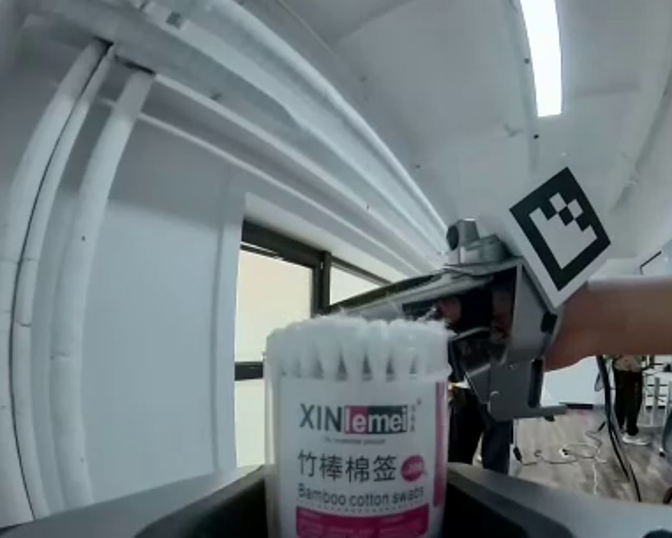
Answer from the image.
Measured from the camera, the cotton swab container located at [358, 455] is 5 cm away.
Measured from the camera, the surface at [410, 457] is 5 cm away.
Measured from the camera, the surface at [588, 367] is 331 cm away.
Measured from the camera, the surface at [542, 350] is 12 cm away.
Measured from the camera, the surface at [170, 131] is 111 cm away.
Measured from the camera, the surface at [475, 207] is 422 cm away.
The surface at [230, 217] has a depth from the camera of 131 cm.
In this image, the depth of the surface at [168, 394] is roughly 91 cm.
